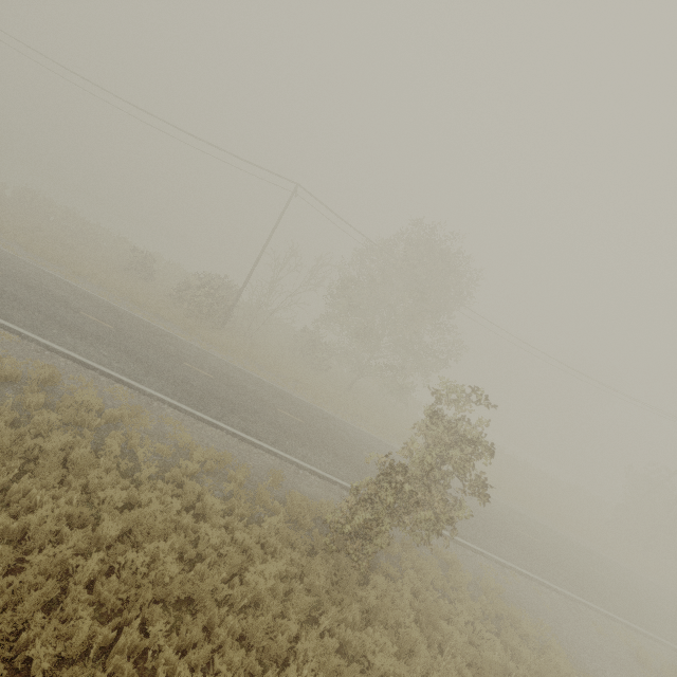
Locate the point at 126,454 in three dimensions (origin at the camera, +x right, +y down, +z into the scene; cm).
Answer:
(-588, 321, 939)

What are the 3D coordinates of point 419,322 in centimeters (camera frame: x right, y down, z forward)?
(574, -116, 2400)

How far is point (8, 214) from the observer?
77.5 feet

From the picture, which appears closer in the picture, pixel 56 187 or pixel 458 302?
pixel 458 302

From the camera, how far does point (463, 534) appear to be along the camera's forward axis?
15070mm

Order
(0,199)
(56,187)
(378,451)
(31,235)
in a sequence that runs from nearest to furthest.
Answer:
1. (378,451)
2. (31,235)
3. (0,199)
4. (56,187)

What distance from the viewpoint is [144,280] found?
27.4 meters

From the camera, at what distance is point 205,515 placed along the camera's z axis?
29.6 feet

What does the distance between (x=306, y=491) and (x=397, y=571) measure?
152 inches

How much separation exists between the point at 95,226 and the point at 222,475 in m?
32.0

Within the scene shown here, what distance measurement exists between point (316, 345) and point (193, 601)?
2184 cm

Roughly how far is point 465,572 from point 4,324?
18812mm

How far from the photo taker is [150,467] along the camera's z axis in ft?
31.0

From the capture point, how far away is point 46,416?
8602 mm

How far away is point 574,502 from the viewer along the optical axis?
34.0m

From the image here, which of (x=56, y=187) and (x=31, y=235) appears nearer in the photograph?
(x=31, y=235)

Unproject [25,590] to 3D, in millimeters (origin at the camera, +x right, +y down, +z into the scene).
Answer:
(-4949, 3994, 5359)

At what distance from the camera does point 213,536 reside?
7.80m

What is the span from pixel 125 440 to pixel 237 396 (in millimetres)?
6462

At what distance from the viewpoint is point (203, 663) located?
593 centimetres

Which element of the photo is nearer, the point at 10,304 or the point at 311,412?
the point at 10,304

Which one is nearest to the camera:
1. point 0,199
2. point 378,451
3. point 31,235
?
point 378,451
